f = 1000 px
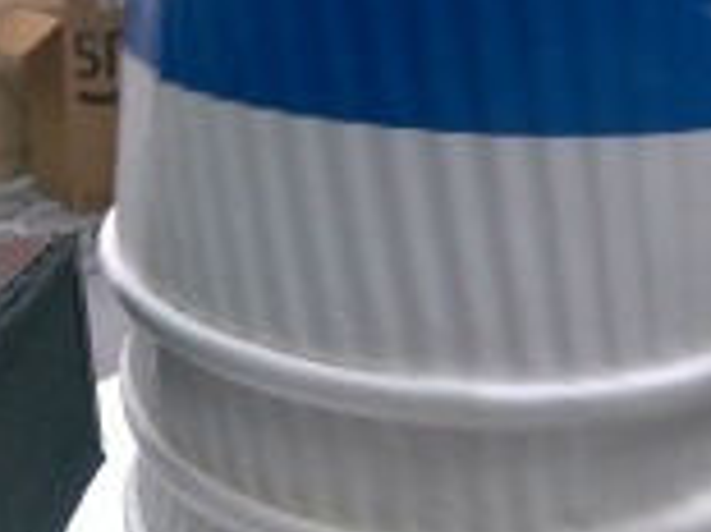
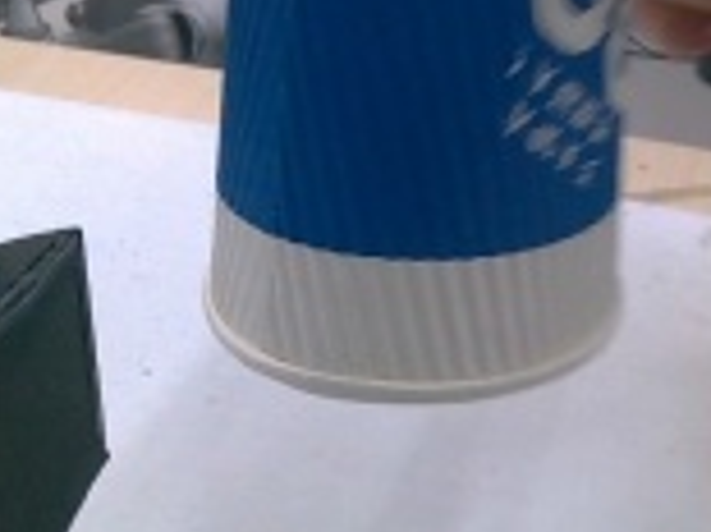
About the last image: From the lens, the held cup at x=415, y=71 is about 13.7 centimeters away.
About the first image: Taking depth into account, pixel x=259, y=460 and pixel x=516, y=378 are 2.5 centimeters apart.
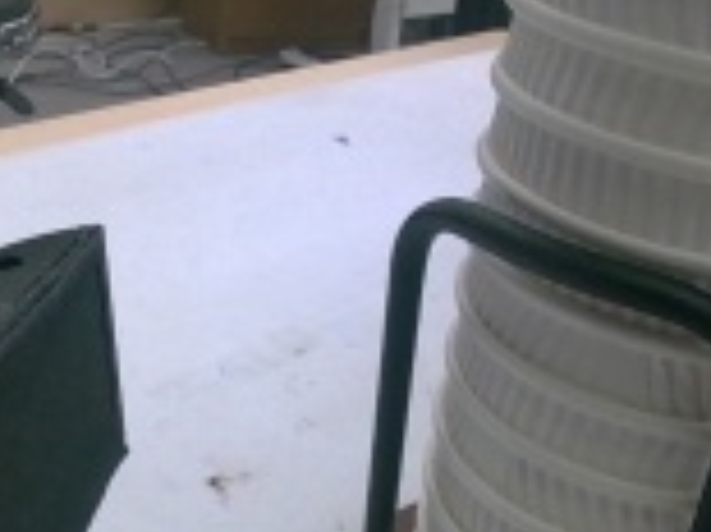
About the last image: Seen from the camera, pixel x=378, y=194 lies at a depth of 48.4 centimeters.
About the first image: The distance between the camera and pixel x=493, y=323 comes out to 8.1 centimeters.
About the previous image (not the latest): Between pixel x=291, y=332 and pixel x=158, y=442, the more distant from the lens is pixel x=158, y=442.
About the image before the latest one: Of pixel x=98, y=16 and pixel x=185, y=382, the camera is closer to pixel x=185, y=382.
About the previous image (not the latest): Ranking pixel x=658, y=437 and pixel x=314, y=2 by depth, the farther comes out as pixel x=658, y=437.
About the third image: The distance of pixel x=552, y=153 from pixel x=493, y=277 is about 2.7 centimeters.
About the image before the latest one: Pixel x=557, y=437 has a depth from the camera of 32.3 centimeters.
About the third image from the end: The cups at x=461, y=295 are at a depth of 8.1 centimeters.
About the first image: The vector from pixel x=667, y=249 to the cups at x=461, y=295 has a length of 1.7 centimeters.
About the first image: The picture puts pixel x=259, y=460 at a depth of 9.1 centimeters.
